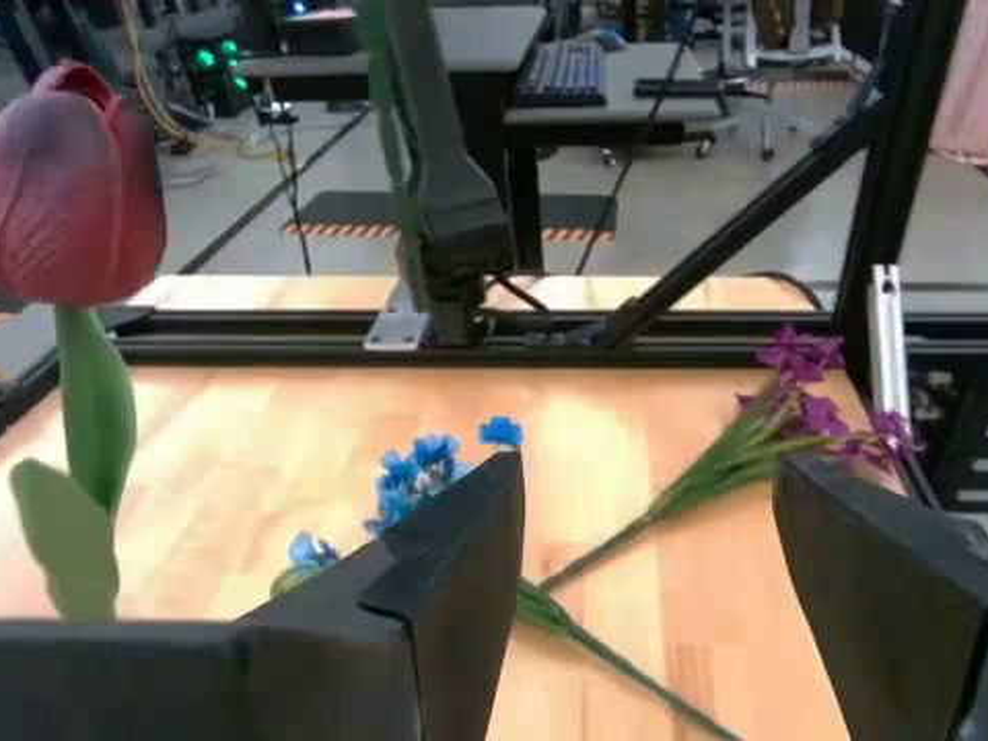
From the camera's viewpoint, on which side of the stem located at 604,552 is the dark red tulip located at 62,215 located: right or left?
left
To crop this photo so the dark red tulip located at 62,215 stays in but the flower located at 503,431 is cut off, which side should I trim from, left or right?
right
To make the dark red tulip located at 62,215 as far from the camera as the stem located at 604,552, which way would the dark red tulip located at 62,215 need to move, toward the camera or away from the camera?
away from the camera
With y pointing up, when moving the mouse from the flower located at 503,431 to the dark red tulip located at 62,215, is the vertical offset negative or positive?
positive
